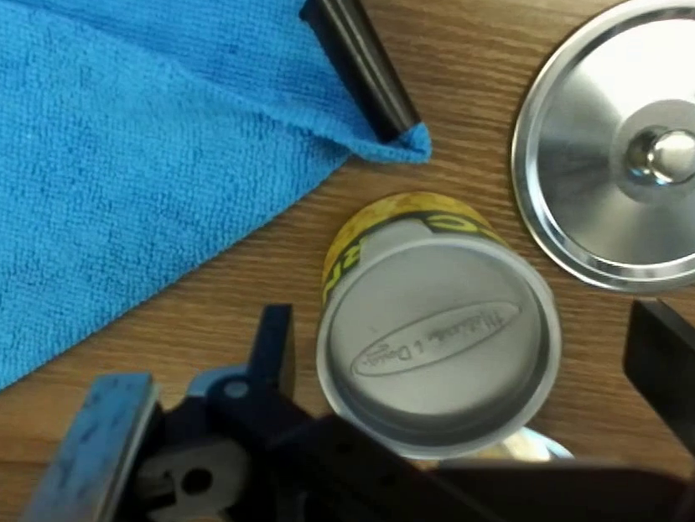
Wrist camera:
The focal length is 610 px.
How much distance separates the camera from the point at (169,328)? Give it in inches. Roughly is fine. 9 inches.
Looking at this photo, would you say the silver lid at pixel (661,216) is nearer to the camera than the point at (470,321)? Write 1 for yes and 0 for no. 0
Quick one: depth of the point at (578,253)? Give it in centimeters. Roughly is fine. It's about 22 centimeters away.
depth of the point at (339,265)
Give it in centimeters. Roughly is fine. I'd say 18 centimeters.
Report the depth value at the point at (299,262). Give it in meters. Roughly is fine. It's 0.22 meters away.
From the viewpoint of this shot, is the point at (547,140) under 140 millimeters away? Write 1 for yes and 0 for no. 0
